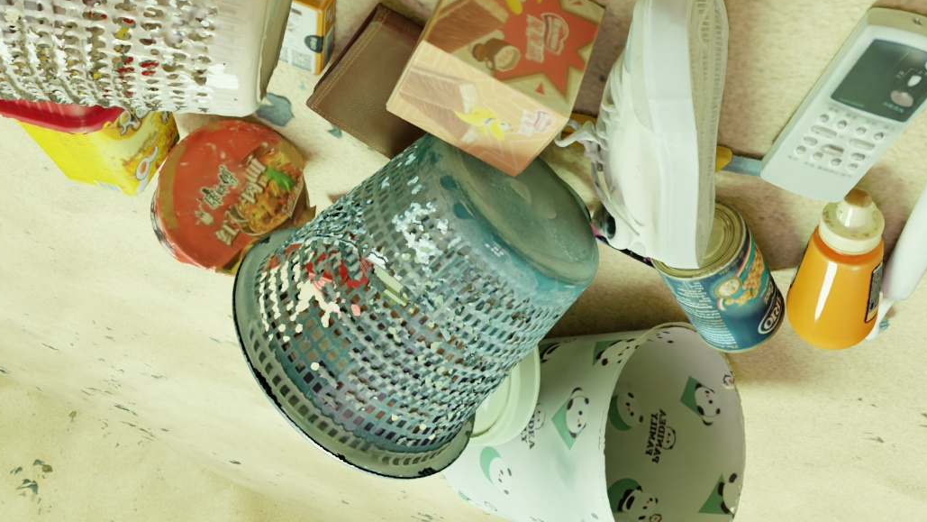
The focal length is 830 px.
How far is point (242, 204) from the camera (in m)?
0.701
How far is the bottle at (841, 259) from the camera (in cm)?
60.4
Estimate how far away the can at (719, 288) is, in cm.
64.6
